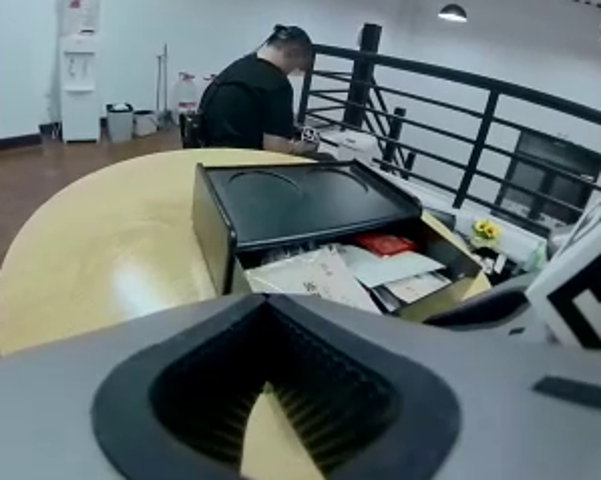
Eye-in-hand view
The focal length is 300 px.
[INFO] depth reading for pixel (x=99, y=199): 38 cm
[INFO] depth reading for pixel (x=224, y=125): 123 cm
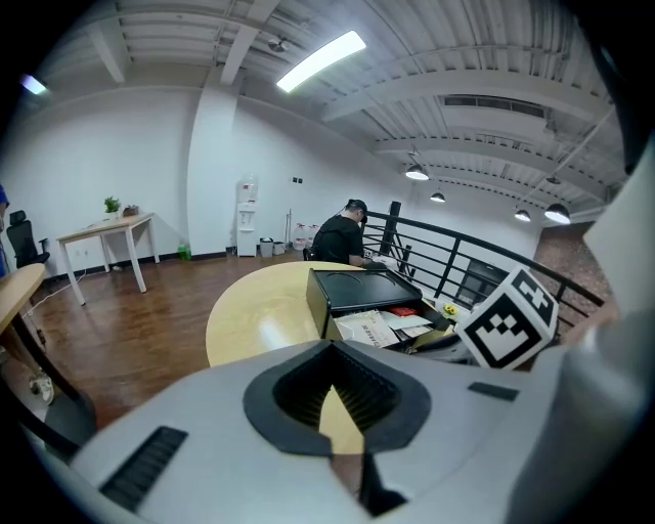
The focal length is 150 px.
[INFO] depth reading for pixel (x=292, y=190): 272 cm
[INFO] depth reading for pixel (x=310, y=209): 312 cm
